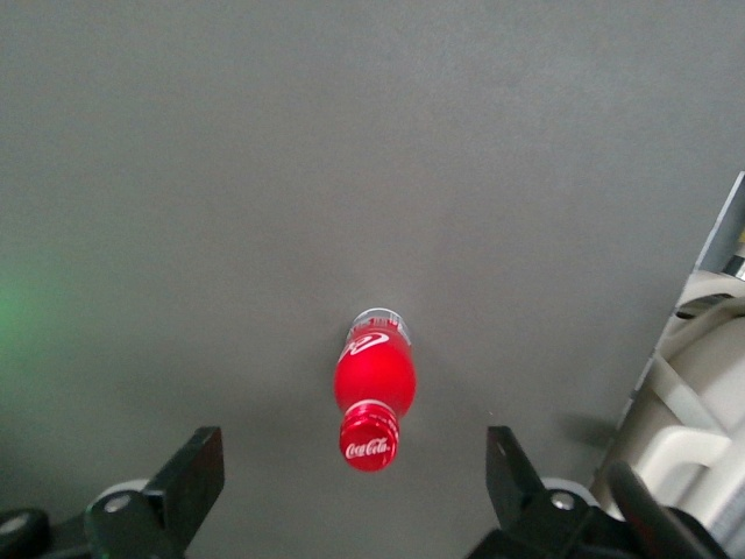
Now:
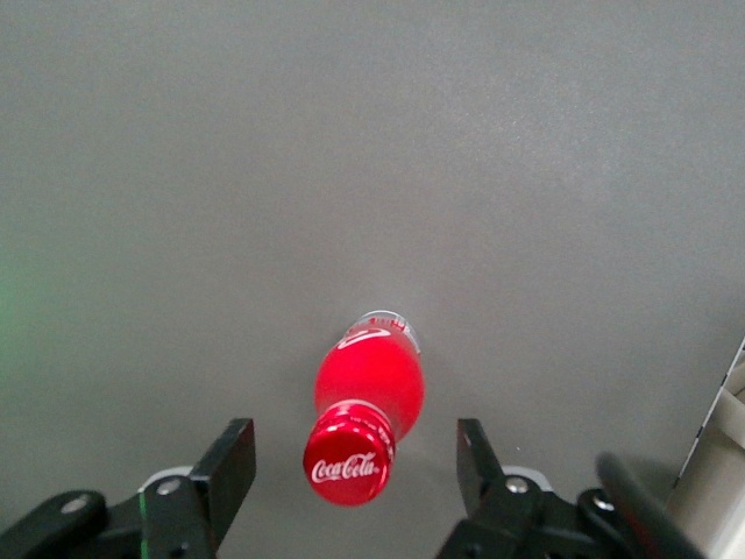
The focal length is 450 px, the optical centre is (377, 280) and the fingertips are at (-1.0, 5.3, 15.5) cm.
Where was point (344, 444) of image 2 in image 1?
[366, 432]
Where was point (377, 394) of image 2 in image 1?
[385, 392]
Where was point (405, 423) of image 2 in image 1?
[404, 407]
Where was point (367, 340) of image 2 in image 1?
[373, 347]
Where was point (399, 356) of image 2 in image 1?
[398, 358]
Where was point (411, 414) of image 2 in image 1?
[408, 399]
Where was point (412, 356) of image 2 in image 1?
[406, 354]
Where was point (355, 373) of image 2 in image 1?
[368, 378]
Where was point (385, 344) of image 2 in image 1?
[387, 349]
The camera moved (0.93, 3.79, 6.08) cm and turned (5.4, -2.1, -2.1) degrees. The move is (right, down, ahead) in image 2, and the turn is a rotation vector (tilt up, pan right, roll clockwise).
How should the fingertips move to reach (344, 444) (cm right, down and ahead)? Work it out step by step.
In image 1: (366, 432)
Lens distortion: small
Corrected for the turn = (366, 432) rotated by (-5.4, 2.1, 2.1) degrees = (376, 481)
Shift in y = 481 - 444 = 37 px
Pixels from centre = 481 - 280 = 201 px
Depth = (focal length * move down - pixels from centre * move ahead) / shift = (450 * 3.79 - 201 * 6.08) / 37 = (1705.5 - 1222.08) / 37 = 483.42 / 37 = 13.1 cm
Right of the camera = (x - centre x) * depth / focal length = (344 - 377) * 13.1 / 450 = -1.0 cm
Down from the camera = (y - centre y) * depth / focal length = (444 - 280) * 13.1 / 450 = 4.8 cm
Offset = (right, down, depth) - fingertips = (-1.0, 4.8, 13.1) - (-1.0, 5.3, 15.5) = (0.0, -0.5, -2.4) cm
If I closed now, would that point be between the fingertips? yes
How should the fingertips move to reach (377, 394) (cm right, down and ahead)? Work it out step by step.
In image 1: (385, 392)
Lens distortion: small
Corrected for the turn = (385, 392) rotated by (-5.4, 2.1, 2.1) degrees = (397, 439)
Shift in y = 439 - 394 = 45 px
Pixels from centre = 439 - 280 = 159 px
Depth = (focal length * move down - pixels from centre * move ahead) / shift = (450 * 3.79 - 159 * 6.08) / 45 = (1705.5 - 966.72) / 45 = 738.78 / 45 = 16.4 cm
Right of the camera = (x - centre x) * depth / focal length = (377 - 377) * 16.4 / 450 = 0.0 cm
Down from the camera = (y - centre y) * depth / focal length = (394 - 280) * 16.4 / 450 = 4.2 cm
Offset = (right, down, depth) - fingertips = (0.0, 4.2, 16.4) - (-1.0, 5.3, 15.5) = (1.0, -1.1, 0.9) cm
If I closed now, would that point be between the fingertips? maybe
